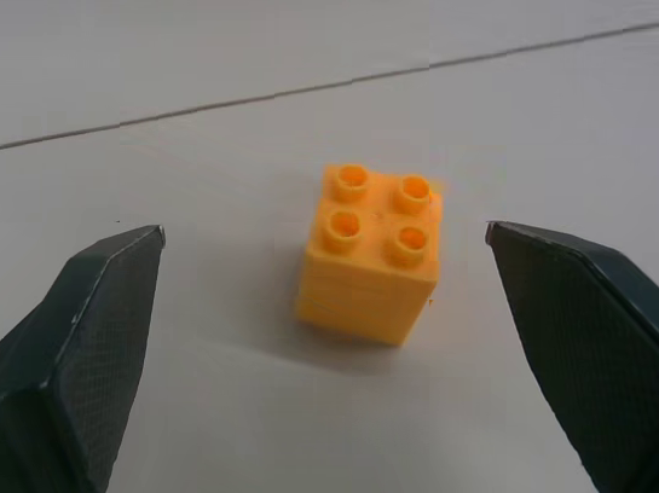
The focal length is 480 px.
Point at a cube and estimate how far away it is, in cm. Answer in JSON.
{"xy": [370, 255], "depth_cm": 10.6}
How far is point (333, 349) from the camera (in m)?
0.121
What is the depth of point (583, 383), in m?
0.069
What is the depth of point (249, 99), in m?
0.188
